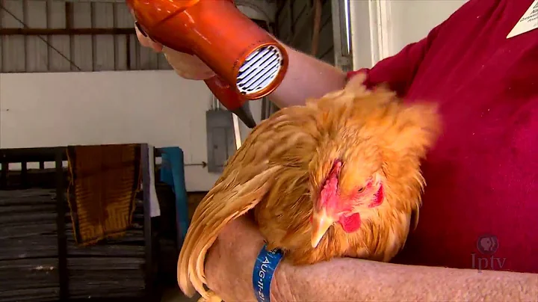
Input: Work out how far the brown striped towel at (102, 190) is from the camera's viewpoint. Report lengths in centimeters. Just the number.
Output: 312
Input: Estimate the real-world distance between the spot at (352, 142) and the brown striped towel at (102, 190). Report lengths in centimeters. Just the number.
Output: 244
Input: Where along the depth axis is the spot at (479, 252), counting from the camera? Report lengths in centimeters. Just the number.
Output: 89
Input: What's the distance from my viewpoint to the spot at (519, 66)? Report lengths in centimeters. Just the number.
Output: 92
